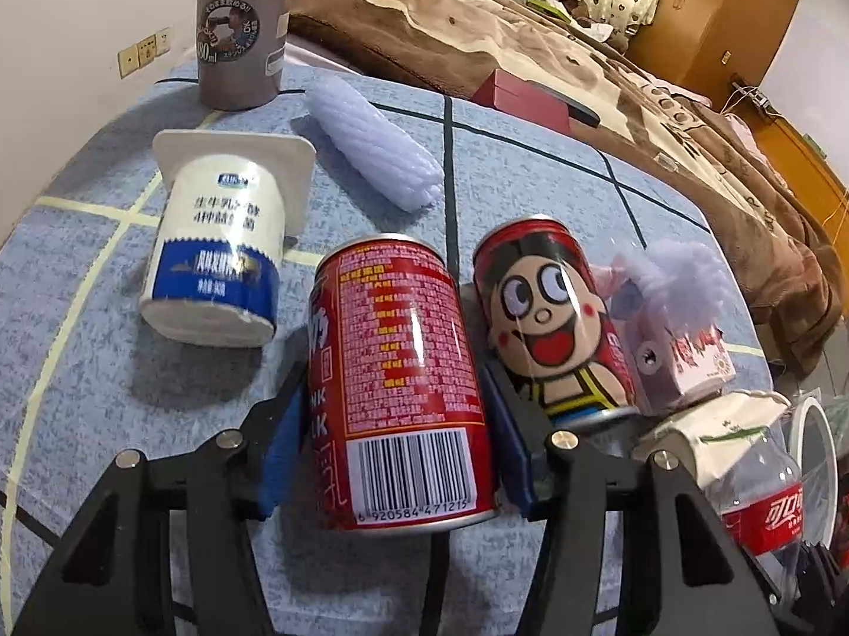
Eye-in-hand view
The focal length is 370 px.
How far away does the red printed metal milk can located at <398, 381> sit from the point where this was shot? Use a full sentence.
In camera coordinates, the red printed metal milk can located at <398, 381> has a depth of 82 millimeters.
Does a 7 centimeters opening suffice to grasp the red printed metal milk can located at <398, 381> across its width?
Yep
